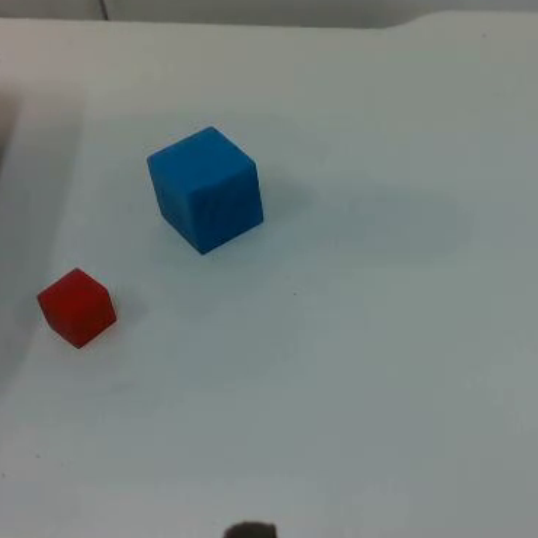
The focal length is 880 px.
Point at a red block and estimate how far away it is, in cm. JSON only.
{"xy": [76, 304], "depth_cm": 49.9}
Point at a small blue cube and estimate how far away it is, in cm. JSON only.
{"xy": [205, 181], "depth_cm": 52.6}
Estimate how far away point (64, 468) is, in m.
0.461
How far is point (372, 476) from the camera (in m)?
0.447
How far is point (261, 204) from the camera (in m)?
0.562
